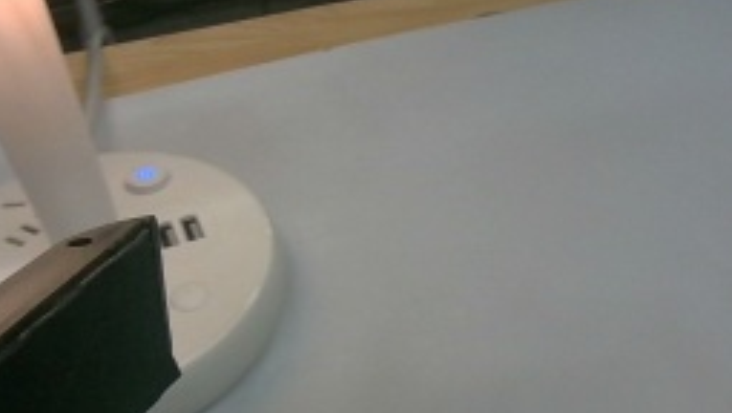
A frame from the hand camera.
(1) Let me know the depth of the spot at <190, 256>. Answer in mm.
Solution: 213 millimeters
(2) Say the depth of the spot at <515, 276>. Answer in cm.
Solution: 24.6 centimeters
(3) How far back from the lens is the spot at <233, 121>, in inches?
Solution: 12.7 inches
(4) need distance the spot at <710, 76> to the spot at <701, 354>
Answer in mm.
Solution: 215 millimeters
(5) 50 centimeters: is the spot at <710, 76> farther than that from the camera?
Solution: No
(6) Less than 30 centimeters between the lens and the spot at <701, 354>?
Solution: Yes
